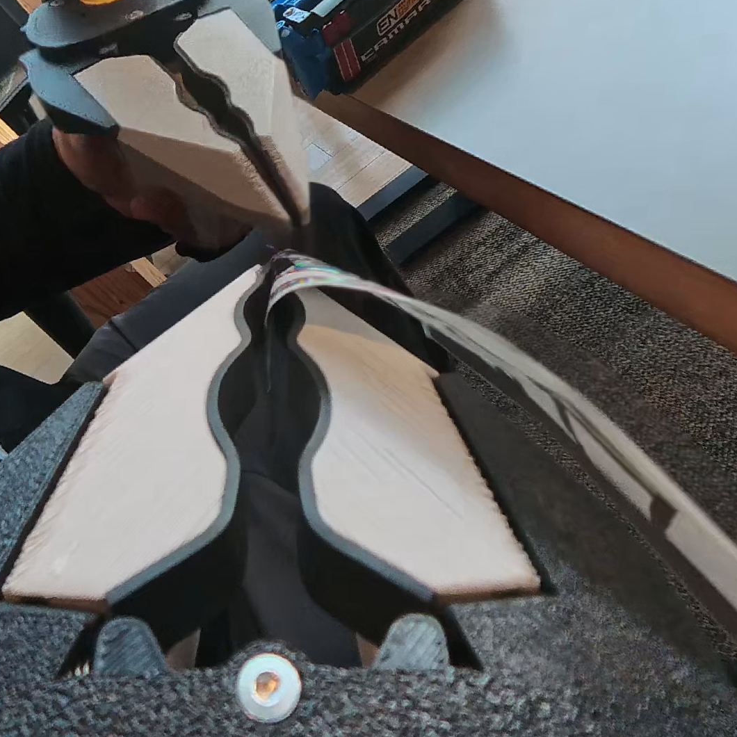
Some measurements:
Depth reading at the sticker sheet near <617, 441>?
1: 7.0 centimeters
2: 11.8 centimeters
Answer:
1: 7.0 centimeters
camera to the point at <56, 253> distance pls
1: 22.1 centimeters
2: 32.1 centimeters
Answer:
2: 32.1 centimeters
Guess how far the point at <395, 477> is from the lens.
1: 5.2 centimeters
2: 8.1 centimeters
3: 12.6 centimeters
Answer:
2: 8.1 centimeters
Compute the depth of the point at <371, 370> in camera coordinates.
1: 6.3 centimeters
2: 10.1 centimeters
Answer:
2: 10.1 centimeters
Tell me how far into the scene the point at <583, 290> sits, measured from the camera.
1: 54.8 centimeters
2: 100.8 centimeters
Answer:
2: 100.8 centimeters
Distance of the sticker sheet near <617, 441> relative to the point at <395, 477>?
1: 2.8 centimeters
2: 4.3 centimeters
3: 1.1 centimeters
4: 1.7 centimeters
Answer:
1: 2.8 centimeters
